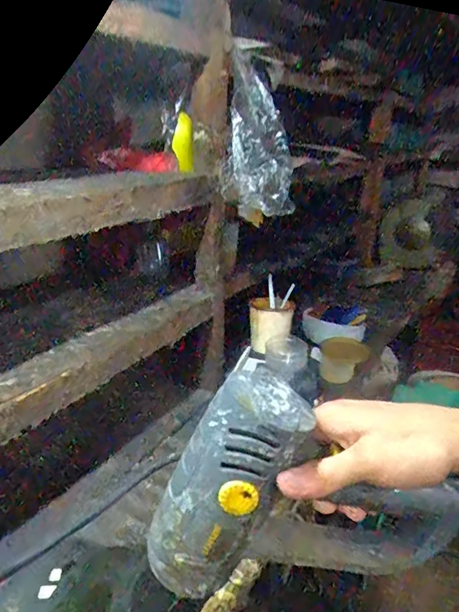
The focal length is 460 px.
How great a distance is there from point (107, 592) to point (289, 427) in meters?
0.306

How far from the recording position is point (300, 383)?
2.660ft

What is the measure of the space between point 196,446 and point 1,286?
40.1 cm

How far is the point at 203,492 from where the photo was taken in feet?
1.035

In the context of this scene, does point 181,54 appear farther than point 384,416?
Yes

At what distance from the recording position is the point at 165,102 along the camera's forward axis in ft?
2.384

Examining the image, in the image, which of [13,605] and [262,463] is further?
[13,605]

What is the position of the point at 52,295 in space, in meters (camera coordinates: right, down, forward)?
(-0.240, -0.014, 0.629)

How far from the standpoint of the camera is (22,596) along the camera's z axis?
1.630 ft

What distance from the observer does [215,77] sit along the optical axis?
67.8 centimetres

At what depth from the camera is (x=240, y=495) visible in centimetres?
30.7

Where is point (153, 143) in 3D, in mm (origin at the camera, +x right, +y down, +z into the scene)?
(-126, -269, 770)

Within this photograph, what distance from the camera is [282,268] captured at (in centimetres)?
96.2

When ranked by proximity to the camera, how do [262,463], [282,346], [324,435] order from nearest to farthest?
[262,463] → [324,435] → [282,346]

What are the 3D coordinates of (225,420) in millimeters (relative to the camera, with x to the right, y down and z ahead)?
(-3, 77, 310)

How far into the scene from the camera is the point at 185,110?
719mm

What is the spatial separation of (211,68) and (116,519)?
0.633 m

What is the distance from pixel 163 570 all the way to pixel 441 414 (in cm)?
23.0

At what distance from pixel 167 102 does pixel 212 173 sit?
0.421 feet

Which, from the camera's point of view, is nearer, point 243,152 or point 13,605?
point 13,605

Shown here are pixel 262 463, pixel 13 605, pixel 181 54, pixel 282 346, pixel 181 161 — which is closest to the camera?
pixel 262 463

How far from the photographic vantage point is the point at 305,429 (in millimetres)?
308

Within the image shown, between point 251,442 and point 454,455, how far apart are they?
0.132 metres
